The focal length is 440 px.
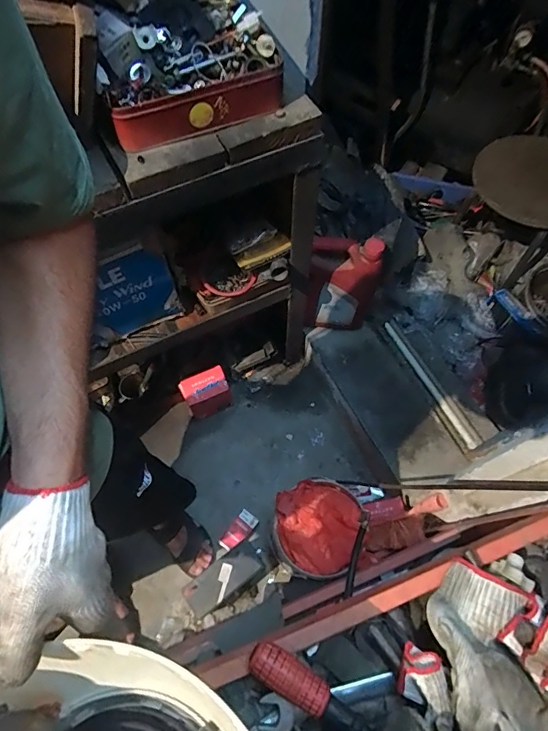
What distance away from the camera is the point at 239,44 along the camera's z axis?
2.003 ft

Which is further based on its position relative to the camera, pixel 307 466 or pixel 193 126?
pixel 307 466

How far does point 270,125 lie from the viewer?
635 millimetres

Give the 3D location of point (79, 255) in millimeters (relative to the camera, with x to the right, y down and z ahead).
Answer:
(-147, -83, 329)

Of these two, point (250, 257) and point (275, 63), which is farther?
point (250, 257)

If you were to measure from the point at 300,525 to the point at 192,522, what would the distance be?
0.398m

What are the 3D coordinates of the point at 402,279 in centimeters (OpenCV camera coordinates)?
(40.0, -26.8, 135.9)

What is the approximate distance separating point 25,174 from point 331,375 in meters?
1.065

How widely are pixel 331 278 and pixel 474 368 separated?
58.1 cm

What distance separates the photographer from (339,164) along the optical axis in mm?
1197

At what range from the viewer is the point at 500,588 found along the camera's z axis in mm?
410

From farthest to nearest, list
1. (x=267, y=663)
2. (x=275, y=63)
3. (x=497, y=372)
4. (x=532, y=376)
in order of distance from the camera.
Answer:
1. (x=497, y=372)
2. (x=532, y=376)
3. (x=275, y=63)
4. (x=267, y=663)

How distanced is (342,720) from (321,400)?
3.383 ft

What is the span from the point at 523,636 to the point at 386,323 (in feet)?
3.428

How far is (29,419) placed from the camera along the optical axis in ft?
0.957

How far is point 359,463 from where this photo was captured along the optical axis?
1276 millimetres

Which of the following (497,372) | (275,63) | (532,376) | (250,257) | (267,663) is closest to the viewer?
(267,663)

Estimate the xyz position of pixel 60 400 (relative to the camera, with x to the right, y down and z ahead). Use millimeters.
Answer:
(-146, 24, 298)

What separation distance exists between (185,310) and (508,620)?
80.0 cm

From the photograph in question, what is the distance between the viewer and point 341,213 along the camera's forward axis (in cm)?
117.0

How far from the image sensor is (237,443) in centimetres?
133.1

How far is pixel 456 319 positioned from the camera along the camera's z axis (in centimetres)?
139.3

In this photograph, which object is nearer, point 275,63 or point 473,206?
point 275,63
